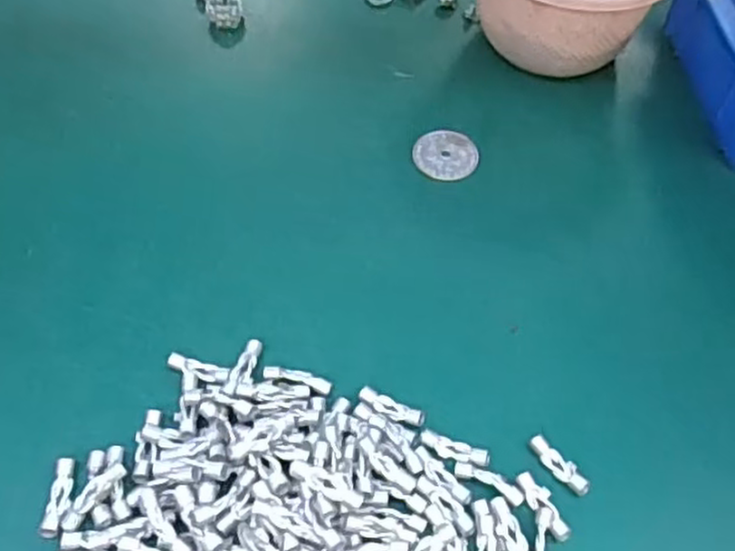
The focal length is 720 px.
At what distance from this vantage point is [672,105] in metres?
0.523

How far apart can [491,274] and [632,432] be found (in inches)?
4.70

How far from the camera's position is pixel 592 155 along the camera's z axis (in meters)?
0.480

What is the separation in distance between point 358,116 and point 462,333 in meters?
0.177

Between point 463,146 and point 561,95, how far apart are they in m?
0.092

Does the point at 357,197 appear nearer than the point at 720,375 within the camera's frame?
No

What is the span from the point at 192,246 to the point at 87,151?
104 millimetres

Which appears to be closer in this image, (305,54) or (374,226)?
(374,226)

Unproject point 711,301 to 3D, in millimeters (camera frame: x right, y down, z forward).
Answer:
(207, 16, 421)

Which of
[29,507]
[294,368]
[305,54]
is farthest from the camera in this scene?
[305,54]

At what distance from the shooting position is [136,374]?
15.17 inches

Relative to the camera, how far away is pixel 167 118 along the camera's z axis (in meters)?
0.487

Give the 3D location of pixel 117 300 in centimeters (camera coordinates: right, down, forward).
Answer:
(-13.9, 1.4, 41.4)

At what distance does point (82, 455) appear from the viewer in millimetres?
354

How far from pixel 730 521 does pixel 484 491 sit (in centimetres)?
12.7

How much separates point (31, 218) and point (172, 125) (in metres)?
0.105

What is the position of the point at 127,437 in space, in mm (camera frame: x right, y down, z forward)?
(-117, 79, 361)

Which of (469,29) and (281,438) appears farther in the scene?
(469,29)

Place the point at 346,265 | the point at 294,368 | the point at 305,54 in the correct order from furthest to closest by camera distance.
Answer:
the point at 305,54, the point at 346,265, the point at 294,368

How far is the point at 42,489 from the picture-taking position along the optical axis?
0.345 meters

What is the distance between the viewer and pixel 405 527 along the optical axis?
331 millimetres

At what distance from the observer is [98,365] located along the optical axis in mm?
390

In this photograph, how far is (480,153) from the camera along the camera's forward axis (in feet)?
1.561
